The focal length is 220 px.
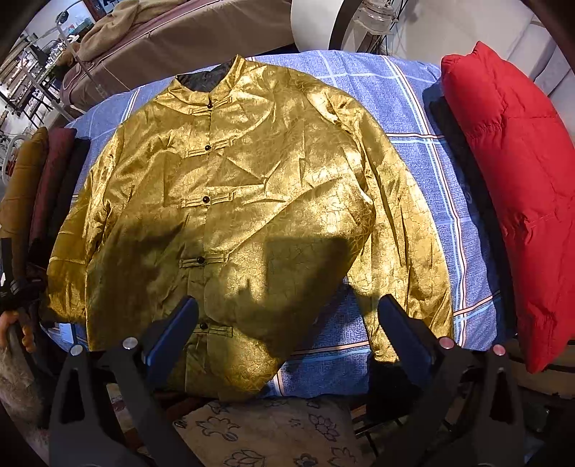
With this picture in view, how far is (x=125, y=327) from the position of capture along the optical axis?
0.761ft

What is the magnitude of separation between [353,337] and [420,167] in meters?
0.264

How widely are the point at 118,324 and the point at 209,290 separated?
161 millimetres

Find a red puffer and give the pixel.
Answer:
(510, 186)

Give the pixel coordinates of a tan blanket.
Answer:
(118, 24)

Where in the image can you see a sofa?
(173, 40)

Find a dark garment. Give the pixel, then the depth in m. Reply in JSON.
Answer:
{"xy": [453, 144], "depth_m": 0.272}

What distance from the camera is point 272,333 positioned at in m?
0.213

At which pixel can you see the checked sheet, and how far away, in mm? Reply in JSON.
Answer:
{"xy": [413, 118], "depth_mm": 291}

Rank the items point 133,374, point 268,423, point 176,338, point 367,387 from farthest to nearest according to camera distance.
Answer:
point 367,387
point 268,423
point 176,338
point 133,374

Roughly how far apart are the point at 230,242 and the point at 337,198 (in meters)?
0.131

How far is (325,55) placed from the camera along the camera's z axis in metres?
0.322

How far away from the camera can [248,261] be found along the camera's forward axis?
0.236 meters

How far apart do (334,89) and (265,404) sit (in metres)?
0.428

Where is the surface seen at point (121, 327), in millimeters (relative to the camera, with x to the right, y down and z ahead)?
(-236, 127, 229)

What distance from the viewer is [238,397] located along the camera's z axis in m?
0.220

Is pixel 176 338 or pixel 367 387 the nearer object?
pixel 176 338

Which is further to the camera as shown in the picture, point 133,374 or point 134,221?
point 134,221

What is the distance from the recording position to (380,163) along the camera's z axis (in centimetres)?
23.3

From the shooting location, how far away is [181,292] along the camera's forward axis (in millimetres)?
256

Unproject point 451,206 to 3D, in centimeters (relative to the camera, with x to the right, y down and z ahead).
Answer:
(25.0, -4.8, 27.1)

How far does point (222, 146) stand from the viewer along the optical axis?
293 millimetres
